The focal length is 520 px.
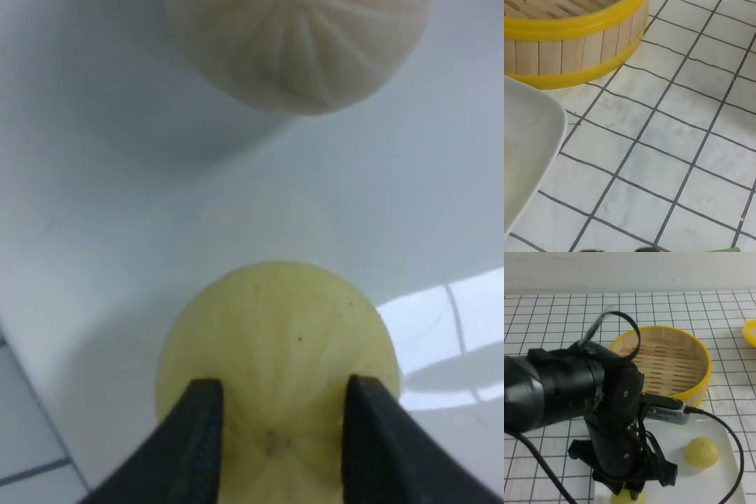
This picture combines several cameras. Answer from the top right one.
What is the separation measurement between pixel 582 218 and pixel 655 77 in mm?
166

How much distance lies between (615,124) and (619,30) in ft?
0.263

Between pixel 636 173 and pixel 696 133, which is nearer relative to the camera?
pixel 636 173

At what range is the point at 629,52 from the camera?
1.592 ft

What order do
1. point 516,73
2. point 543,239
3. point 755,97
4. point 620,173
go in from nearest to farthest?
point 543,239 → point 620,173 → point 516,73 → point 755,97

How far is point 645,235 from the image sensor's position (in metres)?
0.362

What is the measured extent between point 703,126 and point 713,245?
0.114 metres

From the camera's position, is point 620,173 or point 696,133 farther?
point 696,133

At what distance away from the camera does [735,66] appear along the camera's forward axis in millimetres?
502

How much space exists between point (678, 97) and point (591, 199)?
0.445 feet

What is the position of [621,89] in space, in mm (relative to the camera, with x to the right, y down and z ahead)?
(-8, -32, 461)

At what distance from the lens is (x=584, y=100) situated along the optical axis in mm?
448

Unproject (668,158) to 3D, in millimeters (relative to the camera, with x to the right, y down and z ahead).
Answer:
(30, 26, 414)

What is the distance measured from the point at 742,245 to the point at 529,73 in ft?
0.710

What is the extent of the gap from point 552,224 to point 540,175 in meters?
0.036

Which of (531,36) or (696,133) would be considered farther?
(696,133)

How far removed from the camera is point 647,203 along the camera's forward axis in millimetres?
382

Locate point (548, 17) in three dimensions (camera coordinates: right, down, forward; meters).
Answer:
(-0.071, -0.094, 0.456)

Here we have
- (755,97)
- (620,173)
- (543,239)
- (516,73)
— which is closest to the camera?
(543,239)

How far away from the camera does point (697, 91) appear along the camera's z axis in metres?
0.472

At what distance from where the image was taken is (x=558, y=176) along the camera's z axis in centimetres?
38.8

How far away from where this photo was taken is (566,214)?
366 millimetres

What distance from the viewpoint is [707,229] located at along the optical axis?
37.3cm
